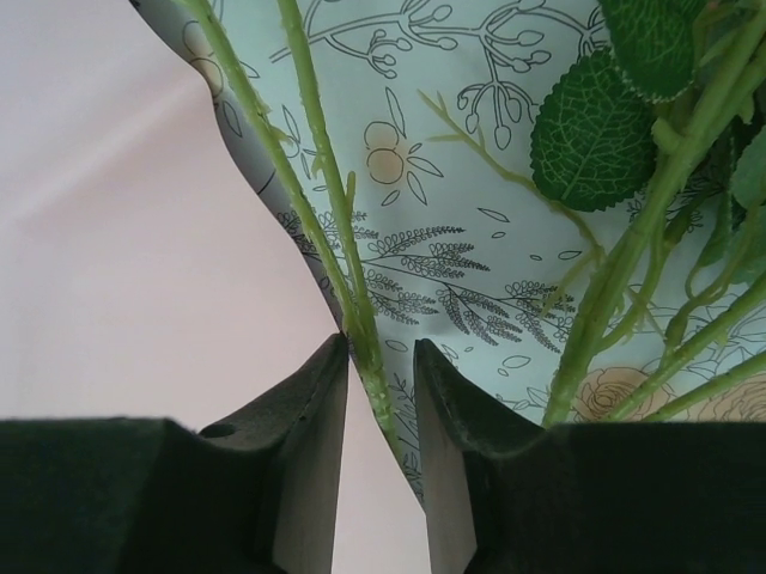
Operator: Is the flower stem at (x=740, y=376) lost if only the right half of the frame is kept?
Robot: No
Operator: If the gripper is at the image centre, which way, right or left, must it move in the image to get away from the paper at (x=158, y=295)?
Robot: Right
